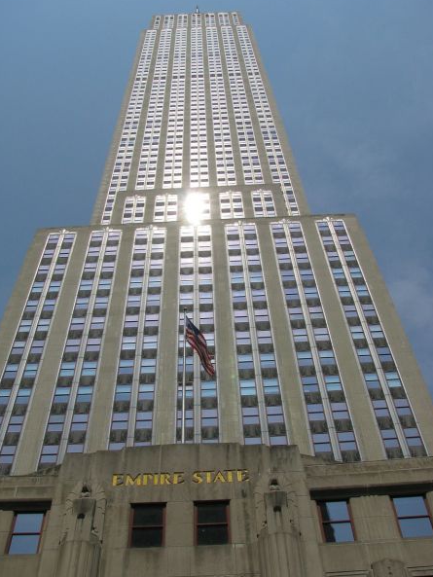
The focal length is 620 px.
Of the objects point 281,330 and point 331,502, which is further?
point 281,330

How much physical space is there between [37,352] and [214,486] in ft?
164

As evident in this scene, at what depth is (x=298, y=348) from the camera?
74951 millimetres

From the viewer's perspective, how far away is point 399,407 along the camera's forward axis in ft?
220

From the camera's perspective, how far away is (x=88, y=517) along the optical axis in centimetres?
2833

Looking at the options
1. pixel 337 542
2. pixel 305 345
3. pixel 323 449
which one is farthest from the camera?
pixel 305 345

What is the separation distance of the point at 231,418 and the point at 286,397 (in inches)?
270

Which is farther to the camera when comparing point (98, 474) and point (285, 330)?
point (285, 330)

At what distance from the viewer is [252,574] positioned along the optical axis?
1084 inches

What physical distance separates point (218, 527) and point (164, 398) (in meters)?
40.3

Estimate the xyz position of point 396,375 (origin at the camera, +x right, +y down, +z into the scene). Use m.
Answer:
(20.62, 9.96, 70.88)

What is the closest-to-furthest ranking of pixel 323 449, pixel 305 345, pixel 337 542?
pixel 337 542
pixel 323 449
pixel 305 345

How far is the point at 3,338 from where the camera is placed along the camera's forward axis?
254 ft

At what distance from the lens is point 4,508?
1182 inches

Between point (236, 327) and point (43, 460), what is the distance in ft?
93.9

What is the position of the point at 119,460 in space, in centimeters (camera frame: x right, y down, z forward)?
(-498, 883, 3142)

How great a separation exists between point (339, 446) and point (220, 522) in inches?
1430

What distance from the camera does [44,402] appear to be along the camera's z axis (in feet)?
227

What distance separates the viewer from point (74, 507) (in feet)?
94.2

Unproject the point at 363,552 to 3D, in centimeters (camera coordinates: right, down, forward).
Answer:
(672, 1207, 2819)

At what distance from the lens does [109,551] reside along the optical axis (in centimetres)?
2823

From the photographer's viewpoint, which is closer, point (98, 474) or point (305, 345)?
point (98, 474)

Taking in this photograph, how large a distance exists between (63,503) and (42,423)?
38.9m
